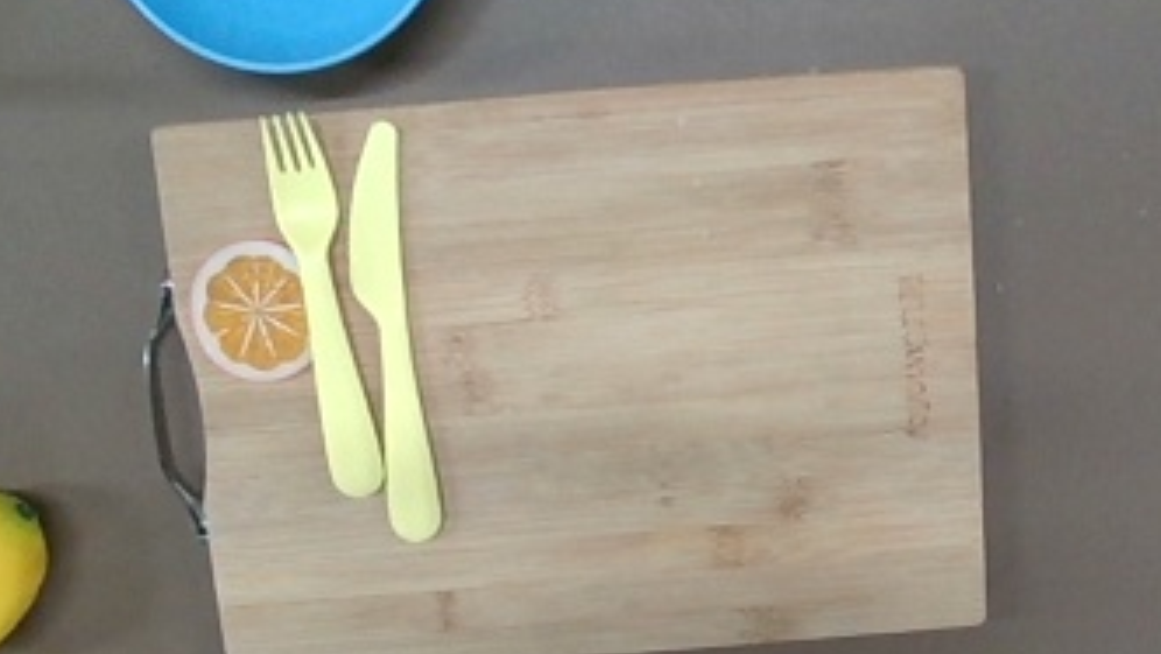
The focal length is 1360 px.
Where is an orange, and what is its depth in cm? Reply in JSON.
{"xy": [250, 320], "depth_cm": 55.2}
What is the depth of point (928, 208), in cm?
55.2
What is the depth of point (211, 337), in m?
0.55
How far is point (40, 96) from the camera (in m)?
0.55
